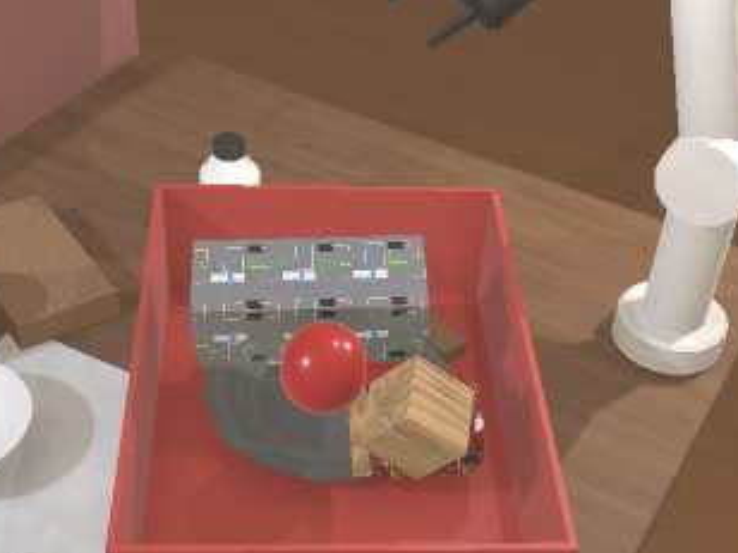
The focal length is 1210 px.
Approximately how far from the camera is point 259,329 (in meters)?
0.93

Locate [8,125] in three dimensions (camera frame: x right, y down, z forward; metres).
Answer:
(-0.406, -0.170, 1.359)

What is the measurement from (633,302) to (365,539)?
0.35m

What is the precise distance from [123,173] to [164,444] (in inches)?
15.61

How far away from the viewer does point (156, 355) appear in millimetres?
1010

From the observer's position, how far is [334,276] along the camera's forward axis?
931 mm

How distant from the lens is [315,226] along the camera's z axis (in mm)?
1086

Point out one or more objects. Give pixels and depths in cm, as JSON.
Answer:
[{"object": "box", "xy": [307, 288], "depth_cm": 92.4}, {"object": "block", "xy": [418, 417], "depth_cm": 80.4}]

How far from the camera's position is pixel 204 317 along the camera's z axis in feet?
3.00

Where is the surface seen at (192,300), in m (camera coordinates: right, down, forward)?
(-0.134, 0.018, 0.915)

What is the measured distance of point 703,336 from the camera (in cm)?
106.5

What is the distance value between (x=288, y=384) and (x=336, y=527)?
12.9cm

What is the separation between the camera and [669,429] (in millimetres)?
1023

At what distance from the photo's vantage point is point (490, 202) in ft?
3.54
